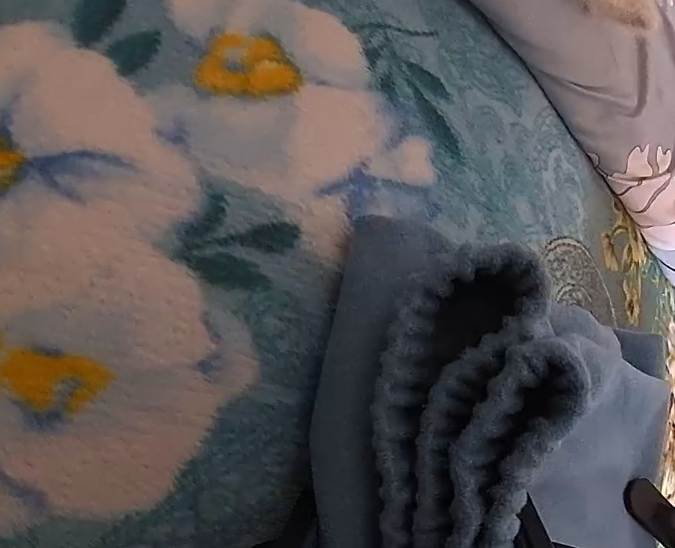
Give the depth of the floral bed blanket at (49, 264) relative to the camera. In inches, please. Around 3.4 inches.
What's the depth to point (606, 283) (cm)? I'd say 26.8 centimeters.
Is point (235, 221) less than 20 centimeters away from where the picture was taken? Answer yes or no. Yes
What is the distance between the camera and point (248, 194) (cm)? 11.6 centimeters or so.
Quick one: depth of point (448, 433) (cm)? Close to 9.4 centimeters.
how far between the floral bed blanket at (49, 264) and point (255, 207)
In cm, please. Straight line: 5.1 centimeters.
